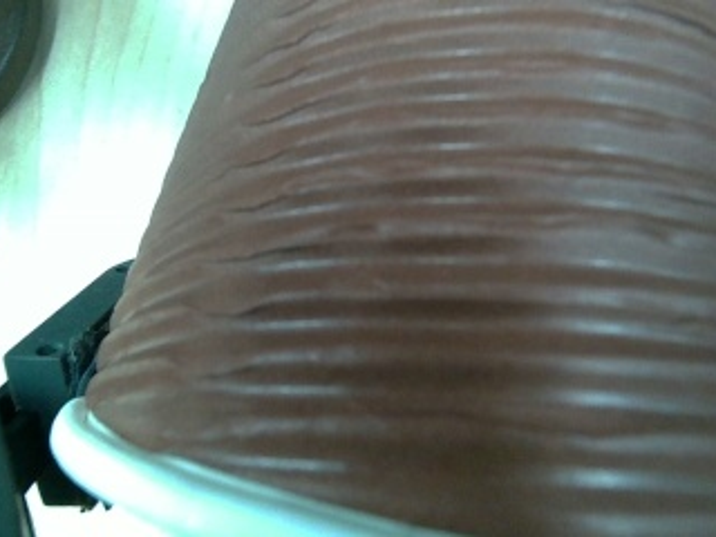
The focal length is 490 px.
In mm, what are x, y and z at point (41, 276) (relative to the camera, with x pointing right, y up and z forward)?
(-98, -2, 146)

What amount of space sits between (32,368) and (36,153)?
0.117m

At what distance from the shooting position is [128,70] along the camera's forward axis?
0.155m

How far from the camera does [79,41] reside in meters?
0.153

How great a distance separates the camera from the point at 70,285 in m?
0.147

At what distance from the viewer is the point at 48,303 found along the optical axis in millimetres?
145

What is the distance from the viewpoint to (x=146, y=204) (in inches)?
6.01

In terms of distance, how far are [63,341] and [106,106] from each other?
116 millimetres

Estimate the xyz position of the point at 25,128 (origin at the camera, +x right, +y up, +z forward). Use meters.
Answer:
(-0.105, 0.044, 0.148)

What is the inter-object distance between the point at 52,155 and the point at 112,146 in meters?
0.018

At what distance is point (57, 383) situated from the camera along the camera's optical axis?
6.1cm

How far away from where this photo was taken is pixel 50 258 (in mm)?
146

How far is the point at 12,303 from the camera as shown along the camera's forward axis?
0.144m

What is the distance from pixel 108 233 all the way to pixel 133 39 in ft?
0.212

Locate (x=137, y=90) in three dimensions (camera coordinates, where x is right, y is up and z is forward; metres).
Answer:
(-0.072, 0.058, 0.155)

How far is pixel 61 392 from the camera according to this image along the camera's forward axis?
62 mm
